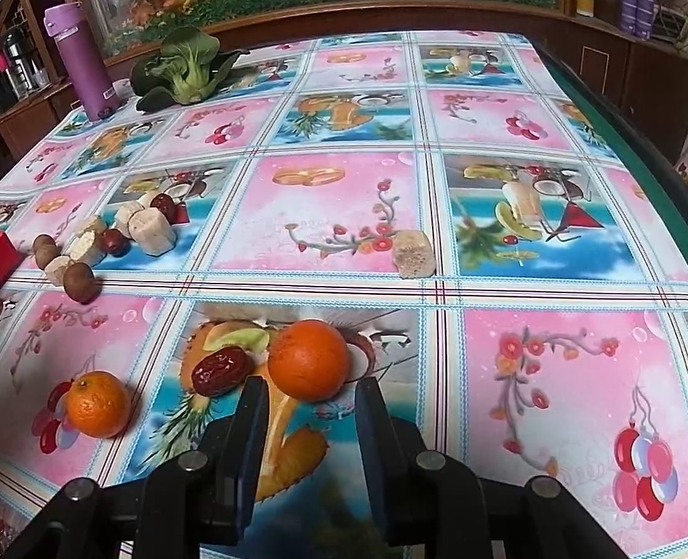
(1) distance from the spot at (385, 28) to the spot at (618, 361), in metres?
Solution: Just about 1.252 metres.
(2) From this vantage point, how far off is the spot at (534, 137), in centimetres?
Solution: 29.9 centimetres or so.
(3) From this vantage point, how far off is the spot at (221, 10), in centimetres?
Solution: Somewhere near 107.7 centimetres.
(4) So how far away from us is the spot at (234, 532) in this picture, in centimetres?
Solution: 6.2 centimetres or so.
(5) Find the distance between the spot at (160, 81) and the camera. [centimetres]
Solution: Maybe 41.2 centimetres.
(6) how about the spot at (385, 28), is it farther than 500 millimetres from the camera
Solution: Yep.
